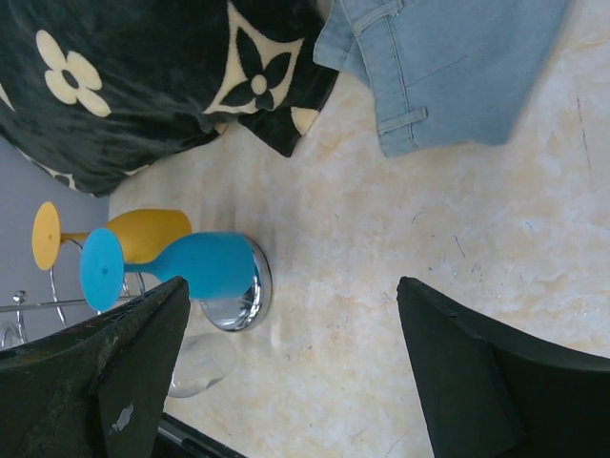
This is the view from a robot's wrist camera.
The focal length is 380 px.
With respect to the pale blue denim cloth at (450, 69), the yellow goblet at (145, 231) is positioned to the left in the frame.
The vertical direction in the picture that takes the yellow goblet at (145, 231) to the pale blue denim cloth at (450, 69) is up.
